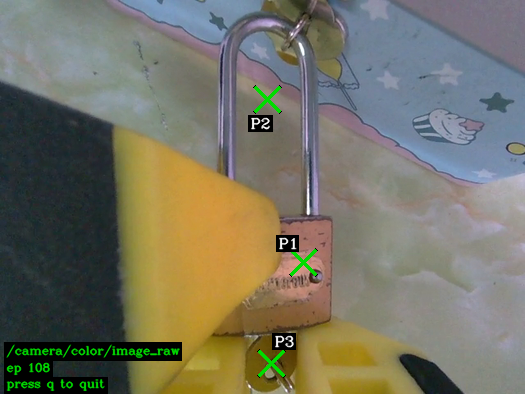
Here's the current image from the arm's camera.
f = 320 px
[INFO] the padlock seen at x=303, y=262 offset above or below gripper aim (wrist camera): 2.8 centimeters up
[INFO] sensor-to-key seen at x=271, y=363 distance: 7.8 centimeters
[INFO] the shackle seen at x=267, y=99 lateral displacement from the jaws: 0.1 centimeters left
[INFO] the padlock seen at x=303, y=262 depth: 7.2 centimeters
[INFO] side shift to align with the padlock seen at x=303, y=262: 0.7 centimeters right
